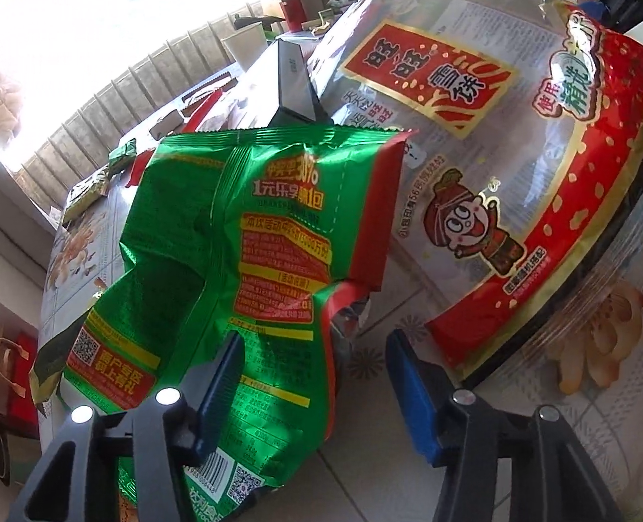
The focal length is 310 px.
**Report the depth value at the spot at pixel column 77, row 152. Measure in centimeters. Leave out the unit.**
155

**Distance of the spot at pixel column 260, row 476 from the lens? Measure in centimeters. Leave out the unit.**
10

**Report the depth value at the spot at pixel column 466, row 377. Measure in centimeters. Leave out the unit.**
11

